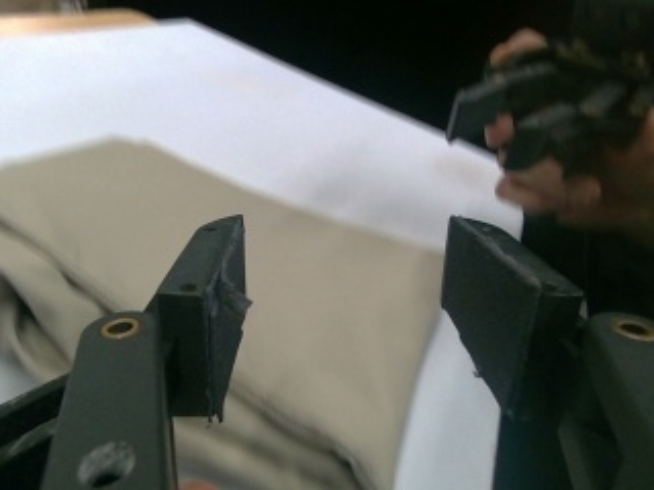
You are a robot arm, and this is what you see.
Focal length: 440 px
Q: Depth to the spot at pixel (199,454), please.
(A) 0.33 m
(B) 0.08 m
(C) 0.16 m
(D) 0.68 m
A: C
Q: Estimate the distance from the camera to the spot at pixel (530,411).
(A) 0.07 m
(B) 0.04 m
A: A
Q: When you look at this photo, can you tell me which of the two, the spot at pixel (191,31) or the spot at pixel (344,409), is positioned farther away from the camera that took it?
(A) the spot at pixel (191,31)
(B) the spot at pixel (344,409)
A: A
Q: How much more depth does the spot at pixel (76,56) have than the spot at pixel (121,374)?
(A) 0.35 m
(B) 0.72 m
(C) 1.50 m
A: A
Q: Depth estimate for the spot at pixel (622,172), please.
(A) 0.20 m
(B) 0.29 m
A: B
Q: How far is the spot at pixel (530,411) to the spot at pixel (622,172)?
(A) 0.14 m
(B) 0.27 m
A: B
